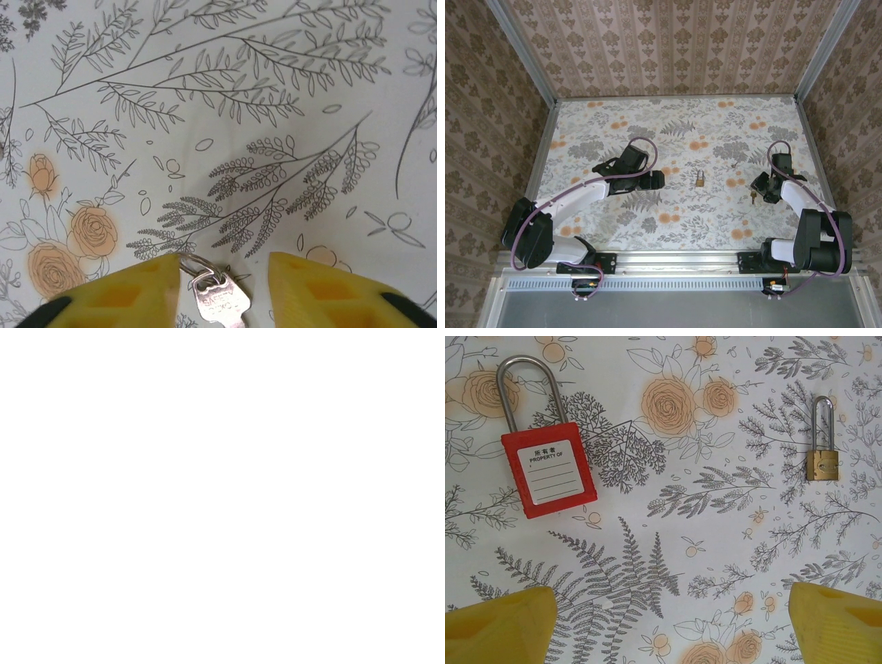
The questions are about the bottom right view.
jaw tips to the brass padlock at (822, 464) forward along the tool axis	144 millimetres
the brass padlock at (822, 464) side relative to gripper (left/right)	right
the brass padlock at (822, 464) above/below tool axis (wrist cam)	up by 2 millimetres
